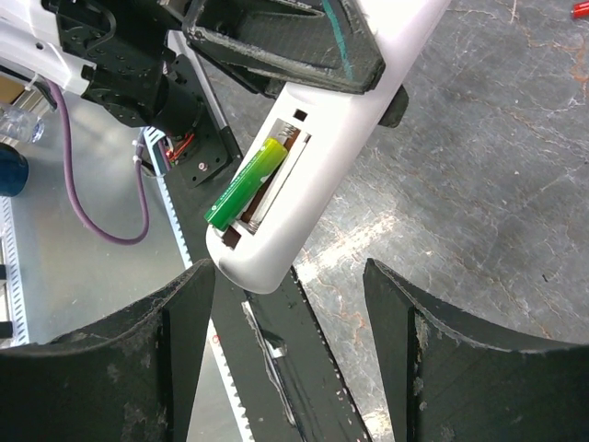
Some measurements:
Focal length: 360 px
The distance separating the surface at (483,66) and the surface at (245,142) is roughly 26.1 cm.
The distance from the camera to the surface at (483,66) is 32.2 cm.
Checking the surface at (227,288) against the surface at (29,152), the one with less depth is the surface at (227,288).
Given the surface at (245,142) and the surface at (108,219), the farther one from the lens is the surface at (108,219).
